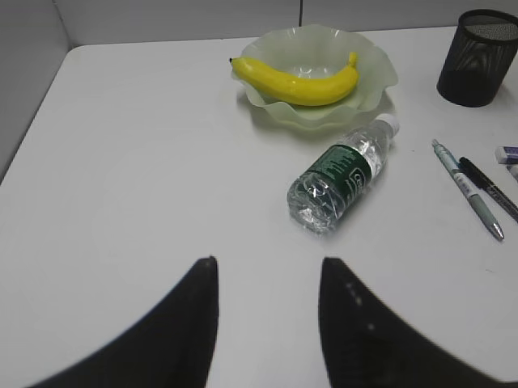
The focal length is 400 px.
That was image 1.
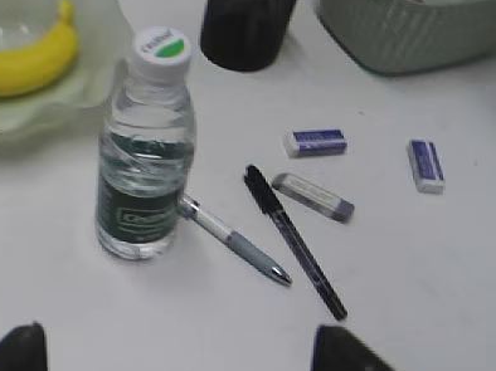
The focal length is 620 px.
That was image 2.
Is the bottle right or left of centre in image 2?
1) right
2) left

2

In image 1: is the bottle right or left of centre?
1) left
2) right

2

